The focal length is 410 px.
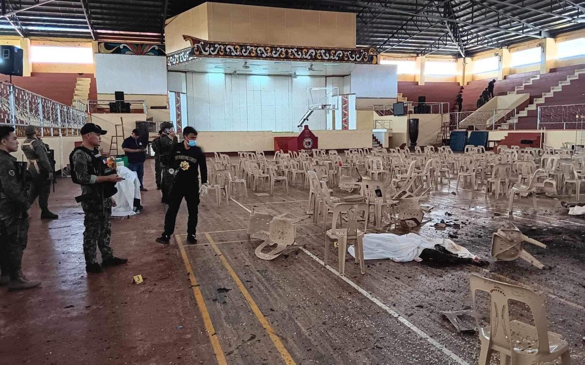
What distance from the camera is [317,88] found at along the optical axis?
28312 mm

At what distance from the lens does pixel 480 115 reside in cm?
2631

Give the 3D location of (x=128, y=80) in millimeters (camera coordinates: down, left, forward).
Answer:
(-6116, 9845, 24641)

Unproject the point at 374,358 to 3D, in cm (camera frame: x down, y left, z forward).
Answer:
(120, -56, 280)

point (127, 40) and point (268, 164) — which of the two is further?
point (127, 40)

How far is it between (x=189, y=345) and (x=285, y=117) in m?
26.3

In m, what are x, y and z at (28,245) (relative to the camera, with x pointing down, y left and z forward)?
(0.87, 3.63, 5.66)

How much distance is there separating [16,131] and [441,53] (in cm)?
3517

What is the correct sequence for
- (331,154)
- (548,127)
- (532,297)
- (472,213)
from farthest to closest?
(548,127) → (331,154) → (472,213) → (532,297)

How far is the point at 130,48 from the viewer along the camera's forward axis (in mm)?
25453

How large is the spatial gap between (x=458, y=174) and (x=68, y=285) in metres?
9.62

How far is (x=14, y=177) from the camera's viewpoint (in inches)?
154

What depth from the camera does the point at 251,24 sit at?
2194cm

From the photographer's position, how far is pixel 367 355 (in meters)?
2.85

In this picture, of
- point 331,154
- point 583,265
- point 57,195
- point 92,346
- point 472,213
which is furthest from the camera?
point 331,154

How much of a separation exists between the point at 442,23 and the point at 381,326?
29290mm

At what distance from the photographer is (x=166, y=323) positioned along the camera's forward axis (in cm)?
337

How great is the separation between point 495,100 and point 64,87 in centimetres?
2874

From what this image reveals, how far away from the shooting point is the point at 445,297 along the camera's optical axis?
3811mm

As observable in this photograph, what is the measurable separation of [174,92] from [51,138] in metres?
13.2

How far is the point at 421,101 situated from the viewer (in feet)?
95.6

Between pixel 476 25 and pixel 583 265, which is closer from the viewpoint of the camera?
pixel 583 265

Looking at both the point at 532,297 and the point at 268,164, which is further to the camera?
the point at 268,164
